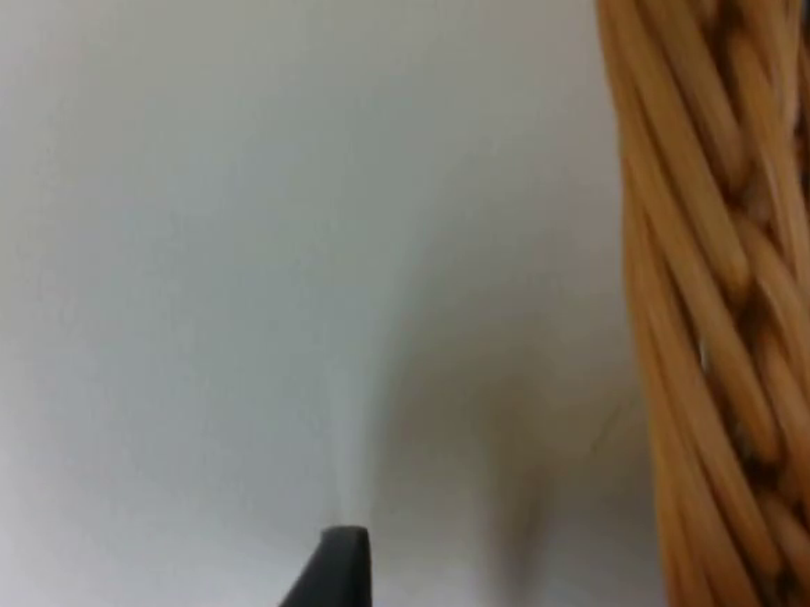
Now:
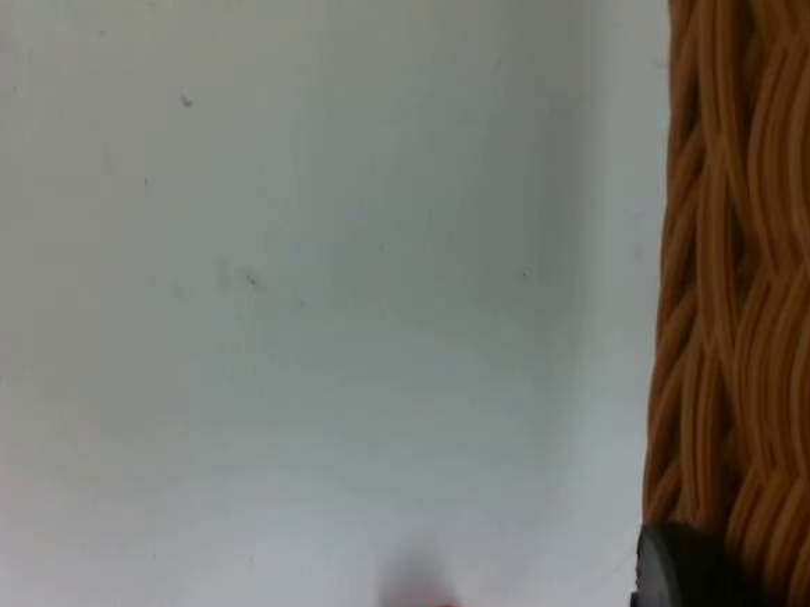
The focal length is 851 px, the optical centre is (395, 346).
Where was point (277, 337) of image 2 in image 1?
out of view
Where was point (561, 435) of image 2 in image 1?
out of view
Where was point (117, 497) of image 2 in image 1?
out of view
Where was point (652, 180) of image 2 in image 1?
out of view
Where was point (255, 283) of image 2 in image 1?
out of view
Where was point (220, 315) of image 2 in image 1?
out of view
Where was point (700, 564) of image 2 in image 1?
on the gripper
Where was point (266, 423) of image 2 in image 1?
out of view
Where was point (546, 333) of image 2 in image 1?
out of view
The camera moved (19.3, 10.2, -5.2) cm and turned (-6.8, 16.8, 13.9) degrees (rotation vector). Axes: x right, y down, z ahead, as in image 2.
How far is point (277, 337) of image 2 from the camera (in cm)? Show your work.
Same point in image 1: out of view, so can't triangulate
Depth by eye ≈ 29.2 cm
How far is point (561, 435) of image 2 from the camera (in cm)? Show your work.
Same point in image 1: out of view, so can't triangulate
Depth by eye ≈ 35.0 cm
